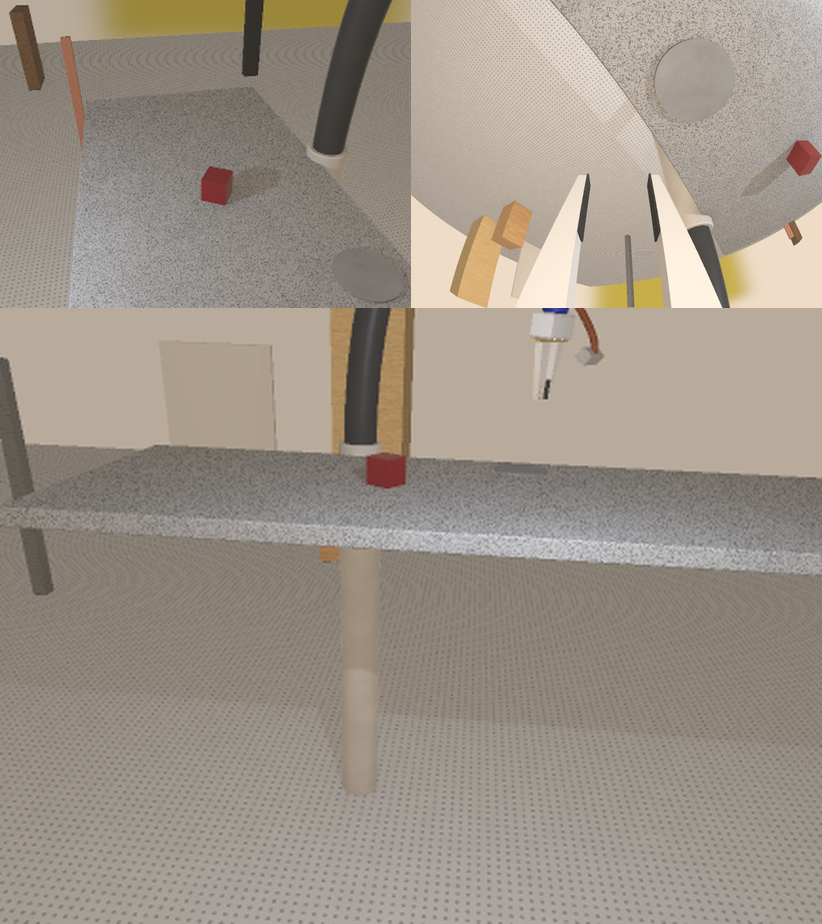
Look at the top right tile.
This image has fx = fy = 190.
distance from fingertips to the cube (cm) = 36.0
end effector approach offset of the coaster (cm) = 11.9
the coaster sideways distance from gripper (cm; count right as positive) = 8.4
